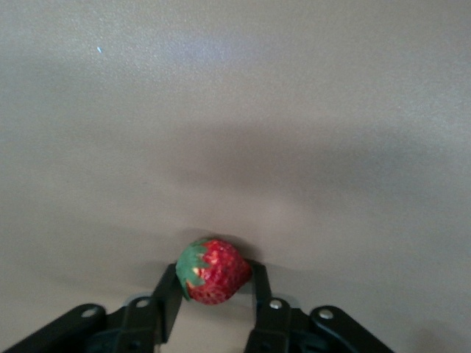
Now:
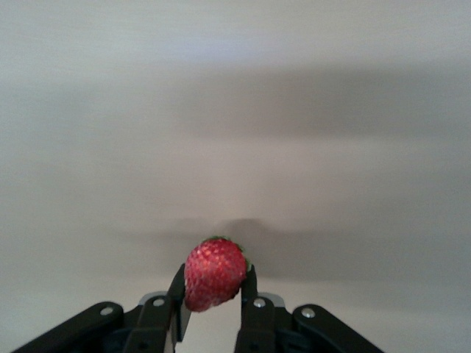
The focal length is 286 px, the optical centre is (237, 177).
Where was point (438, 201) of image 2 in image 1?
[214, 316]
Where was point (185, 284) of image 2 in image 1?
on the gripper
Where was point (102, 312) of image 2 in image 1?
on the gripper
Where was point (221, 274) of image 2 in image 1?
moved
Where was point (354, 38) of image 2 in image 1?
[149, 168]
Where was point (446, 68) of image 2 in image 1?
[222, 211]
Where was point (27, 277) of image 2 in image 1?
out of view
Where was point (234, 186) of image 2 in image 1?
[34, 263]
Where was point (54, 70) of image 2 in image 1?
out of view
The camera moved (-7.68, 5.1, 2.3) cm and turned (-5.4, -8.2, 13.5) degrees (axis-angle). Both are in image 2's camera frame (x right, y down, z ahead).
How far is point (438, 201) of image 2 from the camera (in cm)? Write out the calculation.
In image 1: (214, 316)
Lens distortion: small
Corrected for the turn = (214, 316) rotated by (5.4, 8.2, -13.5) degrees = (284, 282)
Parallax in x = 284 - 438 = -154 px
Pixels from centre = 284 - 237 = 47 px
Depth = (focal length * move right - pixels from centre * move ahead) / parallax = (286 * (-7.68) - 47 * 2.3) / (-154) = (-2196.48 - 108.1) / (-154) = -2304.58 / (-154) = 15.0 cm
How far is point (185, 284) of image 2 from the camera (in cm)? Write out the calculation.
In image 1: it moves with the camera, so can't triangulate
Depth by eye: about 13.4 cm
